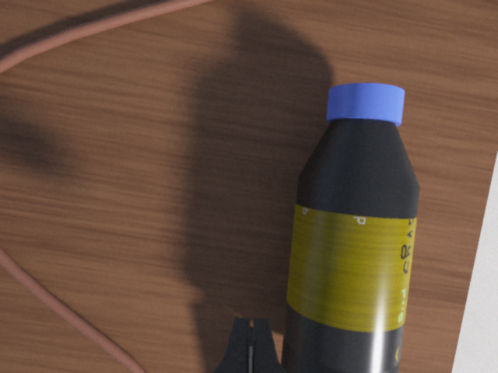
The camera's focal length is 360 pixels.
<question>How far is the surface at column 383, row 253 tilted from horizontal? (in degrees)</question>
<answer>around 10°</answer>
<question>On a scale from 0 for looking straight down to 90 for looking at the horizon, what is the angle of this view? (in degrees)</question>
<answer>around 4°</answer>
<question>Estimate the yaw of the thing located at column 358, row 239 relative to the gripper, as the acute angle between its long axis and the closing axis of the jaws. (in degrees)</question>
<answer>around 87°</answer>
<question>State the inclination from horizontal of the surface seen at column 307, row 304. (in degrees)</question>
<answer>around 52°</answer>
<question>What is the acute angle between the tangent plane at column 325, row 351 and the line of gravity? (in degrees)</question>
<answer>around 60°</answer>
